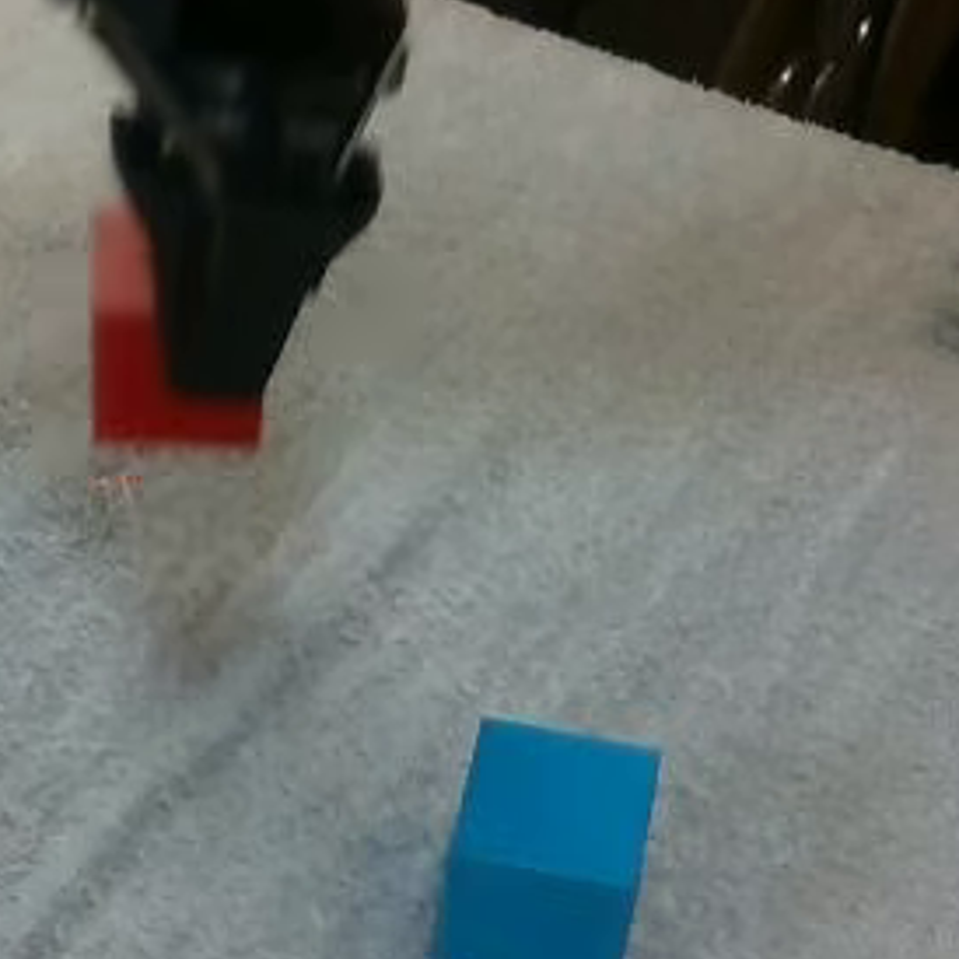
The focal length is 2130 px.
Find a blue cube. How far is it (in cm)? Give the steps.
Position in the image: (554, 824)
Edge pixels: (451, 841), (637, 876)
Apparent span = sqrt((637 - 451)**2 + (876 - 841)**2) = 189 px
True span ~ 4.0 cm
Distance from the camera = focal length * true span / apparent span = 2130 * 4.0 / 189 = 45.1 cm
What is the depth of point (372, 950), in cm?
47.8
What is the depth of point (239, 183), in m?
0.418
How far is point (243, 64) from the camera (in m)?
0.411
